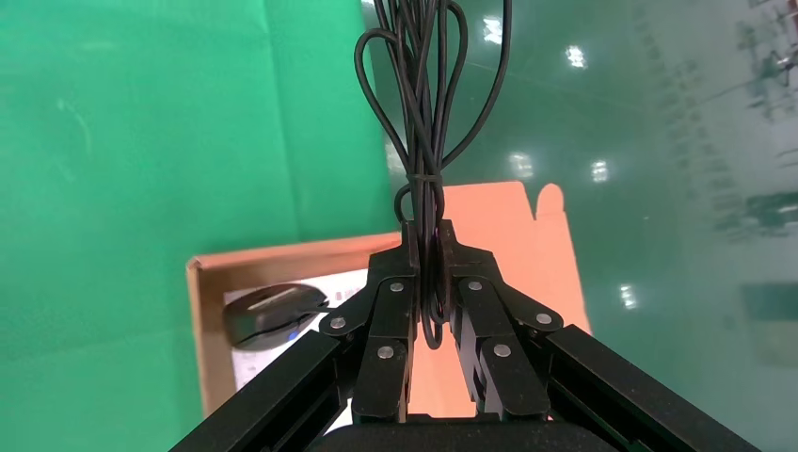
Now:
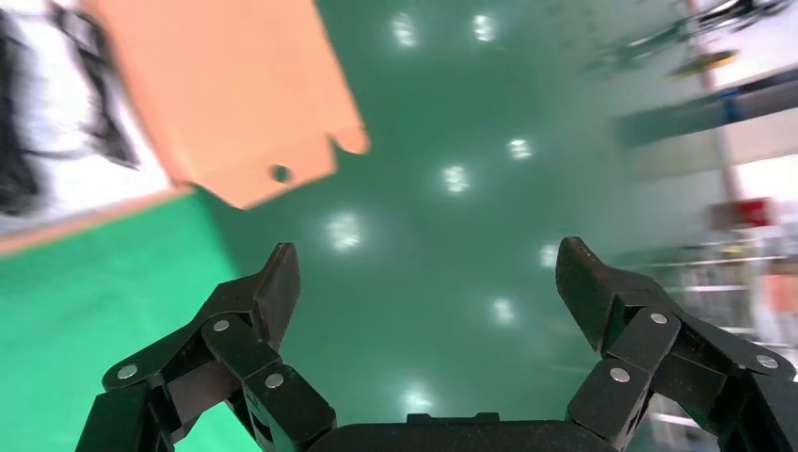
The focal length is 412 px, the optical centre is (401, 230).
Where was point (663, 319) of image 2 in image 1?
on the gripper
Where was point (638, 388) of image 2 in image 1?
on the gripper
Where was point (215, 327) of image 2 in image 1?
on the gripper
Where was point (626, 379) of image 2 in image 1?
on the gripper
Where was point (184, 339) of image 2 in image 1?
on the gripper
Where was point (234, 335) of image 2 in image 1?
on the gripper
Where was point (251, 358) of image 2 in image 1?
on the gripper
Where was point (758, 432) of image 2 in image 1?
on the gripper
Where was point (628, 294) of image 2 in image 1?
on the gripper
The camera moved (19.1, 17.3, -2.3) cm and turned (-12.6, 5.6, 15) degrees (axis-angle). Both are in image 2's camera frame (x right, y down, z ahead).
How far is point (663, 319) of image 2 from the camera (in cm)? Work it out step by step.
Same point in image 1: it moves with the camera, so can't triangulate
Estimated depth ~ 9.8 cm
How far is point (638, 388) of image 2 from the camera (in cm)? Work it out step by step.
Same point in image 1: it moves with the camera, so can't triangulate
Estimated depth ~ 7.7 cm
